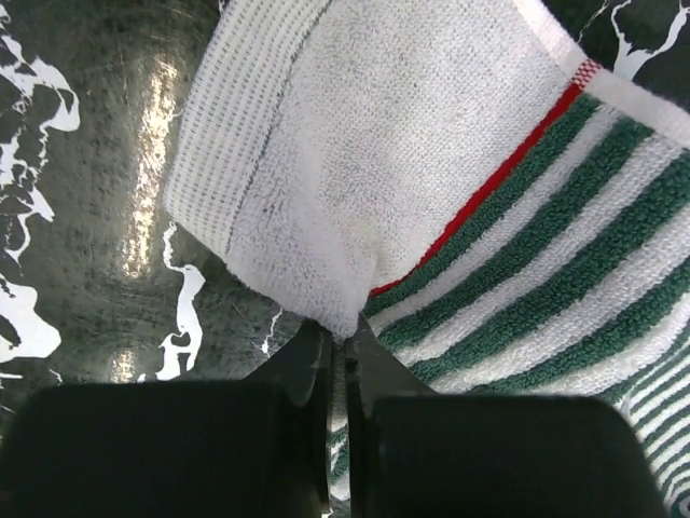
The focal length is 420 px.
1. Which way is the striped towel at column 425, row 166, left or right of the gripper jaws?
right
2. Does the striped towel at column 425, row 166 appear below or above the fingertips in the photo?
above
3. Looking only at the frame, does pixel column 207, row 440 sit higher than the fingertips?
no
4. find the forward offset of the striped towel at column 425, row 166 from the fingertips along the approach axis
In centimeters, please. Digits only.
2.4
